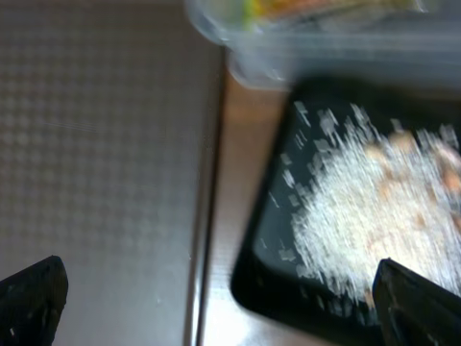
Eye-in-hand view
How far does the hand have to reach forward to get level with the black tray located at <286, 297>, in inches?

5.0

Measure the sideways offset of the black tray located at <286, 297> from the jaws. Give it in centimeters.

right 6.0

